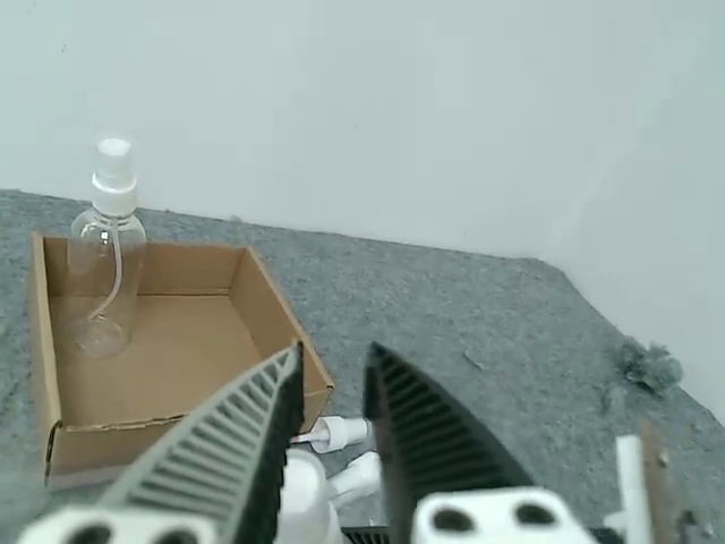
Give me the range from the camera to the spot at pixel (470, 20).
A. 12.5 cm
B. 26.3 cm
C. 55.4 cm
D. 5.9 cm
C
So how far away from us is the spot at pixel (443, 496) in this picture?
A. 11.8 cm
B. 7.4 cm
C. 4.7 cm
B
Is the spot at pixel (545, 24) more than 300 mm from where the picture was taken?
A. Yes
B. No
A
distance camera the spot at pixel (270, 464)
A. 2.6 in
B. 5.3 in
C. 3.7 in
C
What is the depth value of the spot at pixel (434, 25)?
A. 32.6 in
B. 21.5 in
B
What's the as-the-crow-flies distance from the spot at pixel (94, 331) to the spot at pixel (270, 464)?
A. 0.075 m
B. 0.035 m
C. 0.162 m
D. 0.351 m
D
